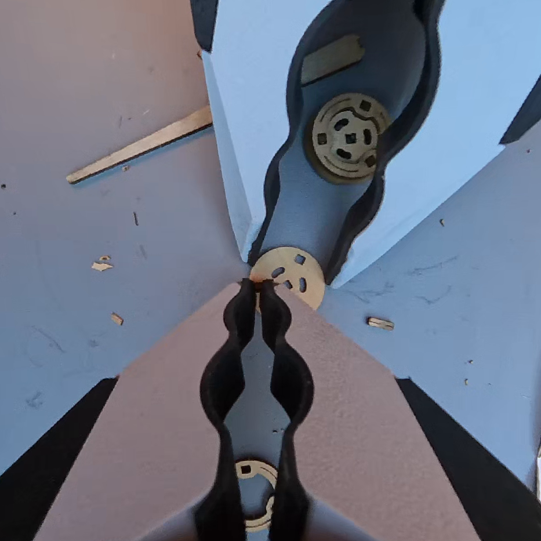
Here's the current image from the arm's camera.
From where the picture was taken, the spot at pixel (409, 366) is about 161 mm away.
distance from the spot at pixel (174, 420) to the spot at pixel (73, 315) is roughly 88 mm
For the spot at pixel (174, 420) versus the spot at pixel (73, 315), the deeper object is the spot at pixel (73, 315).
